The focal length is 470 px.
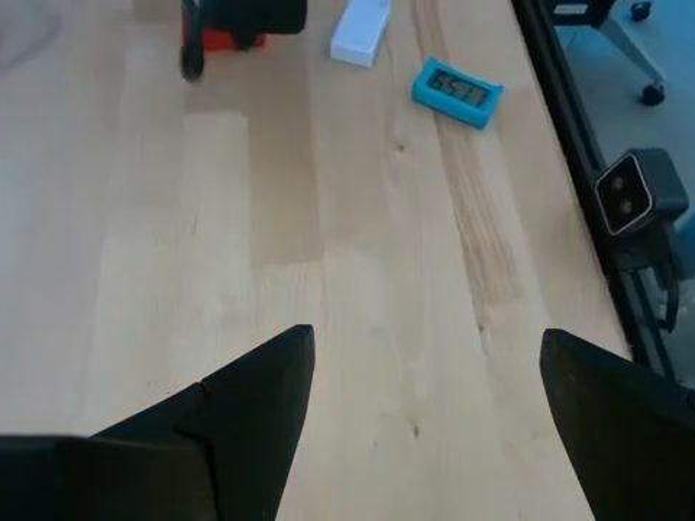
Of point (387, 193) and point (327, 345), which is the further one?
point (387, 193)

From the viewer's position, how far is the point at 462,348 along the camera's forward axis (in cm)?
28.6

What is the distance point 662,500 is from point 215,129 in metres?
0.35

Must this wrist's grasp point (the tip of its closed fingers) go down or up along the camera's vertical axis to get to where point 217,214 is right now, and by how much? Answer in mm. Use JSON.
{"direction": "up", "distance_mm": 51}

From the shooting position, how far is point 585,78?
1.44 m

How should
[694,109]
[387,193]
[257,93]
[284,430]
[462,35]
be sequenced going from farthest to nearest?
[694,109] → [462,35] → [257,93] → [387,193] → [284,430]

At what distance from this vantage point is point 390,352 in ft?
0.94

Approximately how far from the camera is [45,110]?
362mm

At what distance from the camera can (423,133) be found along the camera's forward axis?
355 millimetres

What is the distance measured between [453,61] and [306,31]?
0.13 m

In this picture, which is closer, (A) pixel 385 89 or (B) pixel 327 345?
(B) pixel 327 345

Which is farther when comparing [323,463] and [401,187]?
[401,187]

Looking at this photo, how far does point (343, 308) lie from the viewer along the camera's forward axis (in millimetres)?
297

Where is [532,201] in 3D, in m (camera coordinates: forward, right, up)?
(0.330, 0.134, 0.042)

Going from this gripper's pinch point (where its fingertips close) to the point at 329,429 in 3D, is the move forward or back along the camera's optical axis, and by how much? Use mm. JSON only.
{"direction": "forward", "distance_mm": 159}

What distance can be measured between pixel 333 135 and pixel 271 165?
0.172 ft

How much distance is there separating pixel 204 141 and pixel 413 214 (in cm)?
16.2

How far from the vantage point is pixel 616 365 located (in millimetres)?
80

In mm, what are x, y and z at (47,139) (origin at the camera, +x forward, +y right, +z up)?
(351, -214, 87)

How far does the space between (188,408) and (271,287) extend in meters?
0.24

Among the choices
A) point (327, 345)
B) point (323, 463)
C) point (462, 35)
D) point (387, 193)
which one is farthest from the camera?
point (462, 35)

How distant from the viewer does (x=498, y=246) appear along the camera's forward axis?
1.034 feet

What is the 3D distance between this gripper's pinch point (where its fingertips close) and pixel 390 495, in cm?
18.0

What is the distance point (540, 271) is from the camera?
307 mm

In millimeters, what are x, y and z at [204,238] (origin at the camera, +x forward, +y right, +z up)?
(318, -94, 15)

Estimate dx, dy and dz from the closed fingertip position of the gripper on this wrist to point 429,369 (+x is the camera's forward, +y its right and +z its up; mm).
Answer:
(173, 32, -46)

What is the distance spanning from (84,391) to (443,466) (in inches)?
8.23
